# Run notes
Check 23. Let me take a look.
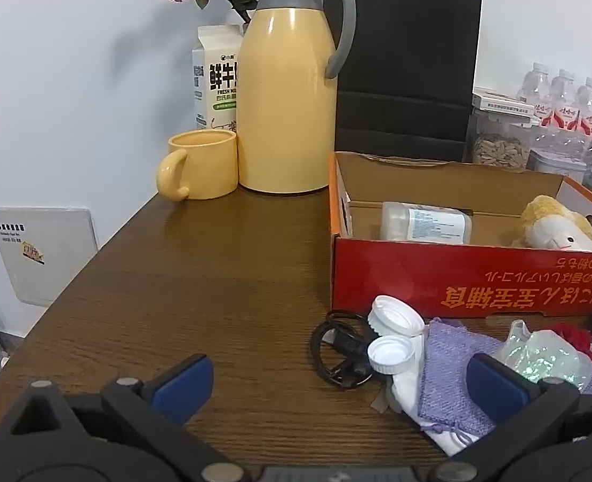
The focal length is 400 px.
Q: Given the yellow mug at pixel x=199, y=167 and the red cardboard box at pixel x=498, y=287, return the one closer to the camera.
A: red cardboard box
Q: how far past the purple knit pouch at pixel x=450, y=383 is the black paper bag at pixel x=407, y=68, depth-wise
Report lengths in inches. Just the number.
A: 14.2
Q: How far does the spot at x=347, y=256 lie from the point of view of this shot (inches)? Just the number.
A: 11.0
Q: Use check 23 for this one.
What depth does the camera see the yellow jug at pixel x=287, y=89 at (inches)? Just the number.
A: 18.8
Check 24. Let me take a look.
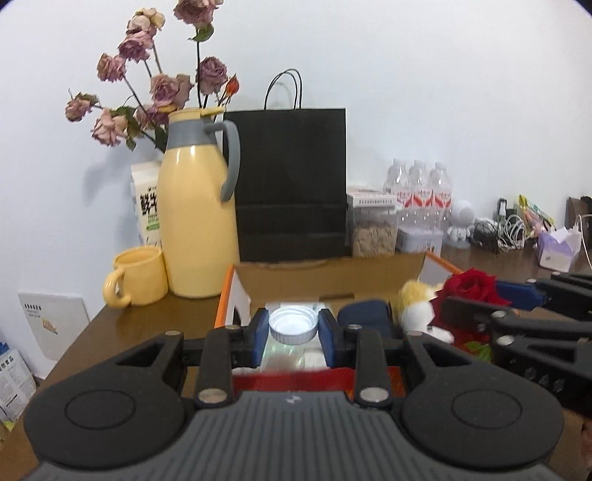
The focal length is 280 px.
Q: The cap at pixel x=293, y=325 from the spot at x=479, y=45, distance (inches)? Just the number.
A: 38.9
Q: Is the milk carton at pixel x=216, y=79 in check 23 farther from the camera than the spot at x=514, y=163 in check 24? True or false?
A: false
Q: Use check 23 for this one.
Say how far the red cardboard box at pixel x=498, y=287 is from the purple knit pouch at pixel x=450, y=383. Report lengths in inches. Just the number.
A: 4.2
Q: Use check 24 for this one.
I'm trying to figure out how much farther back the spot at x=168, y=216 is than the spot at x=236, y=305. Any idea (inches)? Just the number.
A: 3.0
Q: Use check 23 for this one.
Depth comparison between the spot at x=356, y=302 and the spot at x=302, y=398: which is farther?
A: spot at x=356, y=302
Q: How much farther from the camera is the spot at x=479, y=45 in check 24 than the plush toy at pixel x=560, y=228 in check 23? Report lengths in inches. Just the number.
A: 8.9
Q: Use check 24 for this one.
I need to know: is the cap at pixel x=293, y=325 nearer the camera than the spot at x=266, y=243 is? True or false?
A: true
